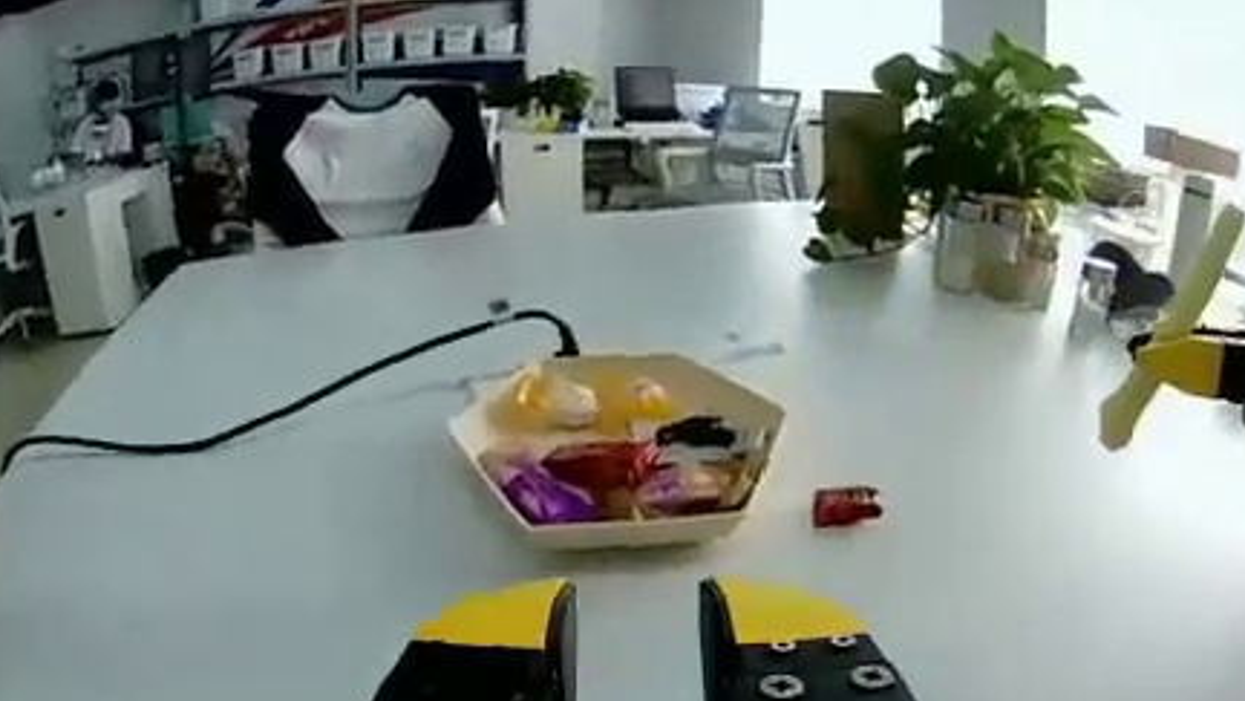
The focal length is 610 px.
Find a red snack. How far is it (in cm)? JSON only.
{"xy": [603, 465], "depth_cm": 33.3}
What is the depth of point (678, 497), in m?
0.31
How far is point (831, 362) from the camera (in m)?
0.50
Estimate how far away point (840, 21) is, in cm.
282.3
